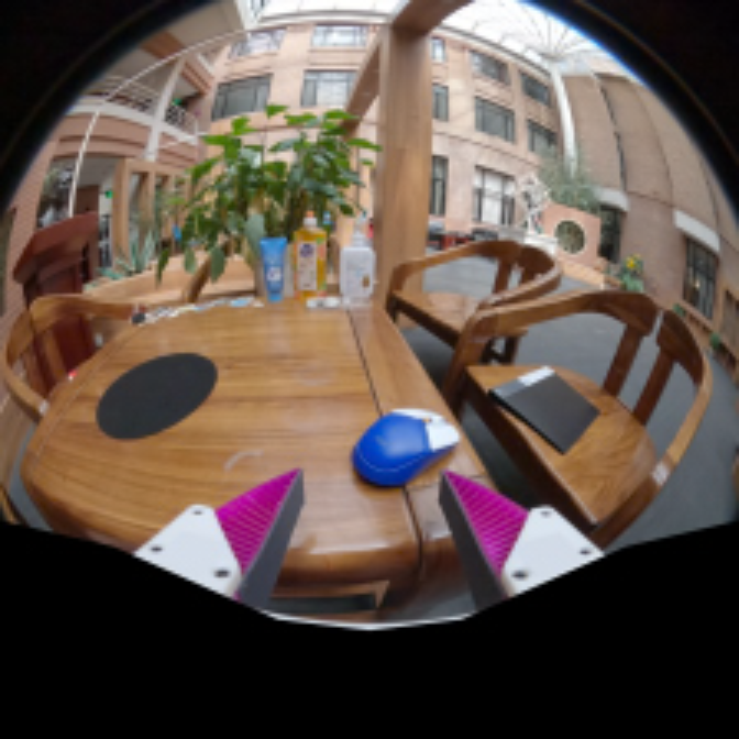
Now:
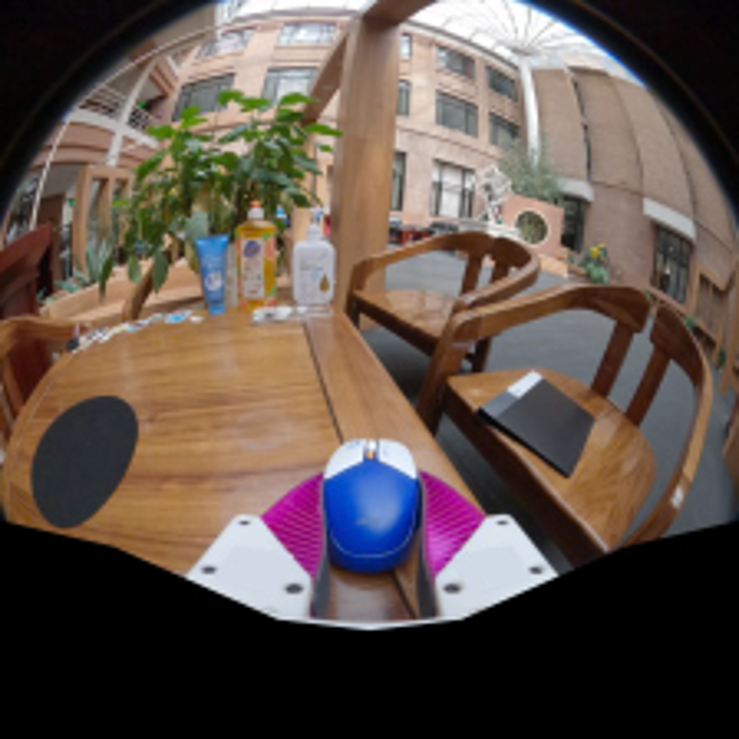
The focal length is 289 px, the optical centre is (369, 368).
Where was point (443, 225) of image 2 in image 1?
[484, 232]
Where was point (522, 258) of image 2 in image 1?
[546, 265]
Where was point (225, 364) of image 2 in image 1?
[286, 336]
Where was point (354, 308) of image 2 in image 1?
[393, 306]
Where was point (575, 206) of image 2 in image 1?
[612, 216]
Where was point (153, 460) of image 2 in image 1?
[230, 392]
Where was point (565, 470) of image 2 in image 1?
[561, 447]
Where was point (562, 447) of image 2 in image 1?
[562, 429]
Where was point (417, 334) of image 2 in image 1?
[447, 331]
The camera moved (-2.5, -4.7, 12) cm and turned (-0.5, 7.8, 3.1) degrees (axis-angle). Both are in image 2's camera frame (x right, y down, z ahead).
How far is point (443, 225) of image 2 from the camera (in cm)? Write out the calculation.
Match in image 1: (484, 232)
Lens distortion: too large to triangulate
Estimated depth ≈ 598.3 cm
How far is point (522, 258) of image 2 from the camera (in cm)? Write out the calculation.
Match in image 1: (546, 265)
Lens distortion: too large to triangulate
Estimated depth ≈ 104.1 cm
